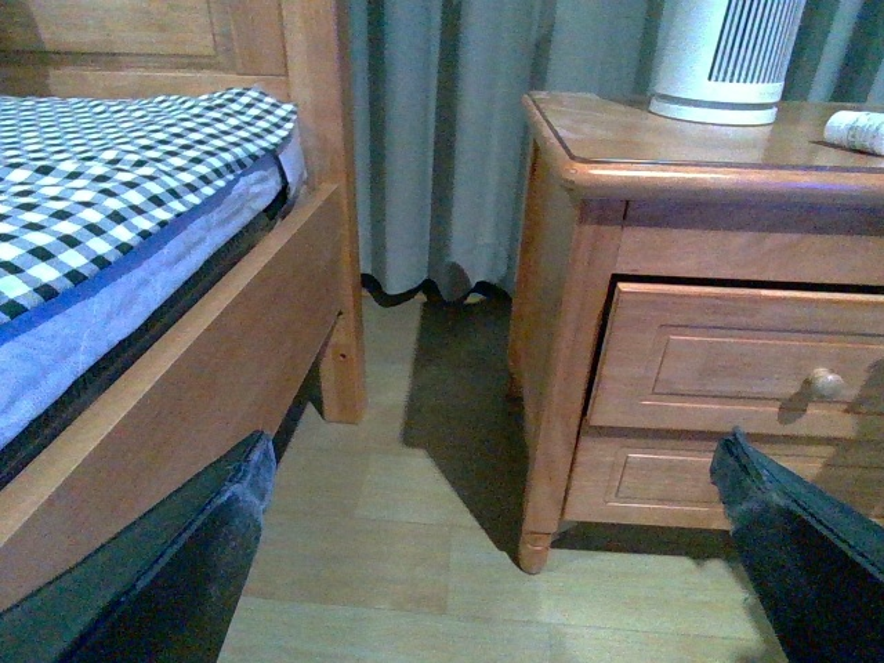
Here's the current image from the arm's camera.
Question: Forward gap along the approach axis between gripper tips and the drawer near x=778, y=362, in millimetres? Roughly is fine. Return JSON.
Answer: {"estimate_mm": 308}

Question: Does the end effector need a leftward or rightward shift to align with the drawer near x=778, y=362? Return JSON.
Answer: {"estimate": "right"}

